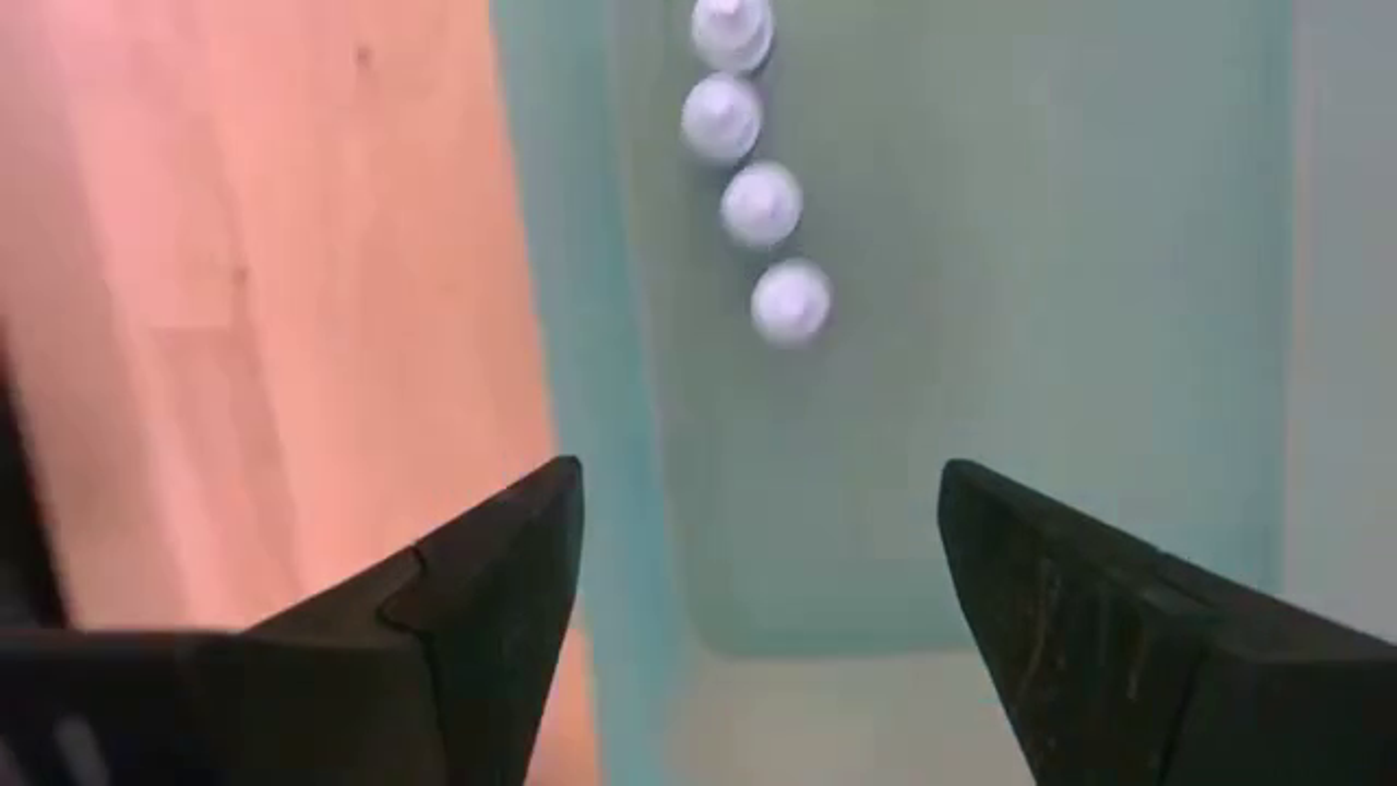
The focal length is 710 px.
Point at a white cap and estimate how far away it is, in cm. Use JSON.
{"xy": [793, 298], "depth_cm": 15.7}
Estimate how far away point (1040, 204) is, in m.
0.183
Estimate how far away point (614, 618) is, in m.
0.219
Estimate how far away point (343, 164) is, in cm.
20.2
